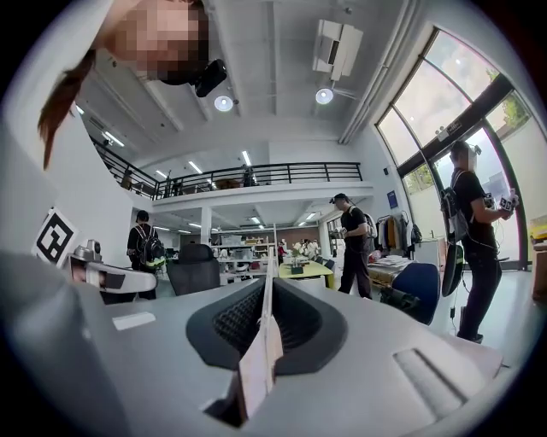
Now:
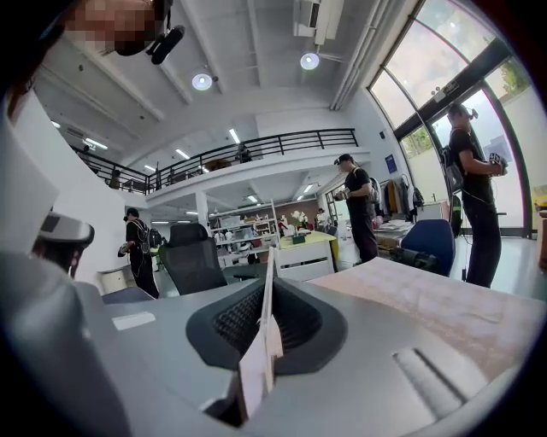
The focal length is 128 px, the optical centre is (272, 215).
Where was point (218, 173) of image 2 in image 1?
[226, 192]
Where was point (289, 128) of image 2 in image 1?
[298, 157]
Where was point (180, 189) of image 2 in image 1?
[188, 202]
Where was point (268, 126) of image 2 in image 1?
[280, 153]
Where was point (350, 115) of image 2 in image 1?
[357, 150]
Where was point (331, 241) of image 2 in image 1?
[327, 276]
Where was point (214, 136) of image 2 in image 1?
[227, 155]
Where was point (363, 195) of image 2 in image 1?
[359, 234]
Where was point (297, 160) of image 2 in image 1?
[302, 190]
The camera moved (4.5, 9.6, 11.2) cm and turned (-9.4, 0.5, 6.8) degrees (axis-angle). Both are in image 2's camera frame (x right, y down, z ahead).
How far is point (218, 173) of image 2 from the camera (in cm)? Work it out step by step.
In image 1: (226, 192)
Lens distortion: small
With the camera's turn undone = (226, 192) rotated by (9.4, -0.5, -6.8) degrees = (219, 175)
Disparity in y = 175 - 173 = 2 px, too small to triangulate
Depth: about 333.8 cm
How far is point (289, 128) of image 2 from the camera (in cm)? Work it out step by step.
In image 1: (298, 157)
Lens distortion: too large to triangulate
Depth: about 381.2 cm
